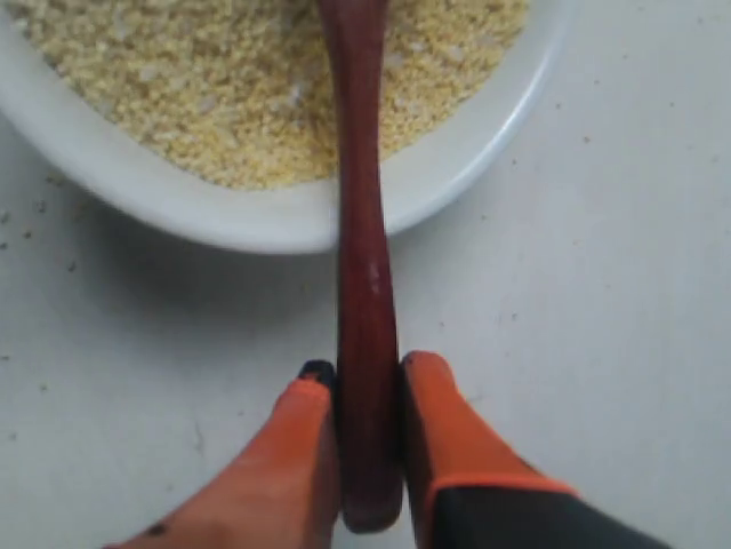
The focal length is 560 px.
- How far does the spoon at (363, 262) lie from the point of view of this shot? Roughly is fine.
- 11 cm.
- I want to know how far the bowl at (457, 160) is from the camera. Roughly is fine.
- 12 cm.
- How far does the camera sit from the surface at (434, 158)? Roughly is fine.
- 12 cm.
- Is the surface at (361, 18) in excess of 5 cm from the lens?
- Yep.
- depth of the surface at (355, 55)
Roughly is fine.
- 10 cm.
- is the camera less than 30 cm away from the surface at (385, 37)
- Yep.
